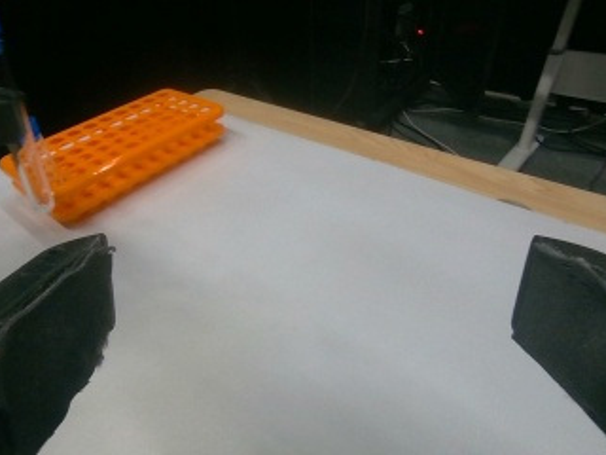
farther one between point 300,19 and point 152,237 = point 300,19
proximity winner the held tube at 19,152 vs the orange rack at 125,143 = the held tube
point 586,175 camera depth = 60.9 inches
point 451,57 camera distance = 71.7 inches
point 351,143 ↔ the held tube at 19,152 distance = 16.3 inches
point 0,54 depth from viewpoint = 7.7 inches
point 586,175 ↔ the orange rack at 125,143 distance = 64.4 inches
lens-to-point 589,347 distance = 2.9 inches
